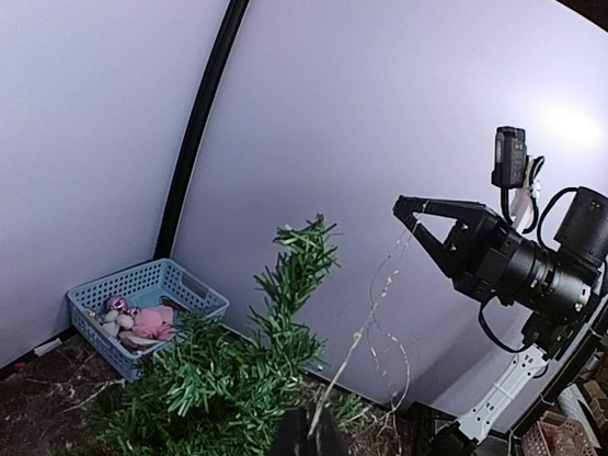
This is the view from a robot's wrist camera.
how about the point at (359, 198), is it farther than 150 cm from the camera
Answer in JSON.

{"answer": false}

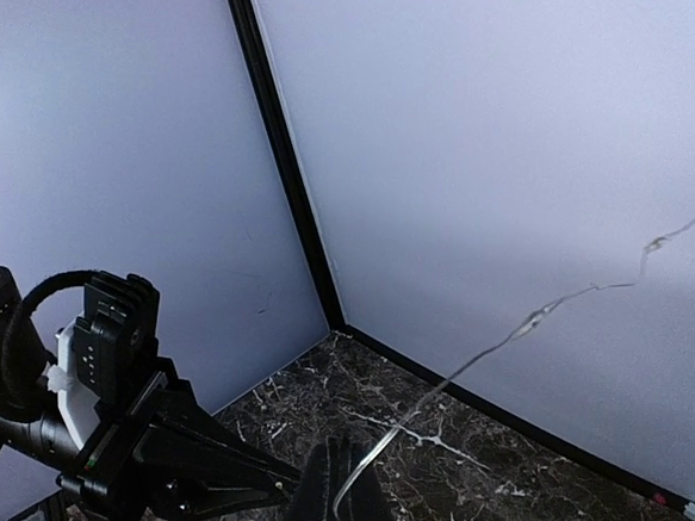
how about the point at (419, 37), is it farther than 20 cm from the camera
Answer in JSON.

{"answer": true}

